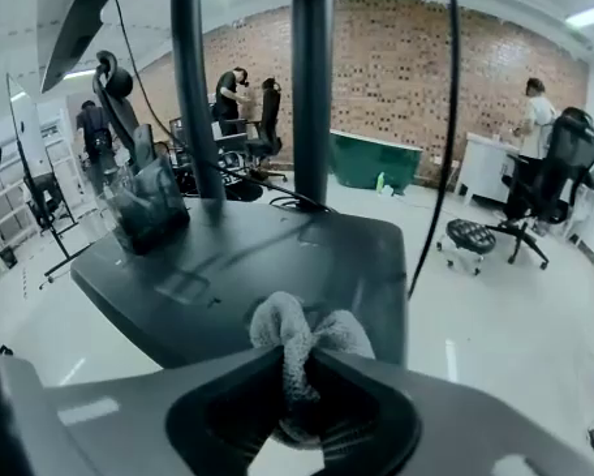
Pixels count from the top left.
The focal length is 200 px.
[request] need distance point (339, 178) to point (253, 223)
Measure in metres.
[reply] 2.36
[request] which one is more distant the fluffy grey cloth at (302, 341) or point (253, 223)
[reply] point (253, 223)
[request] Estimate the camera's range to point (163, 111). Measure in metres.
[reply] 3.20
[request] Find the difference in distance from the camera, point (339, 178) versus point (465, 279). Measure in metres.
[reply] 1.47
[request] Which would the camera see as farther away: point (365, 85) or point (472, 329)?
[reply] point (365, 85)
[request] From this vantage point, how far off is point (404, 102) in metres?
[reply] 2.03
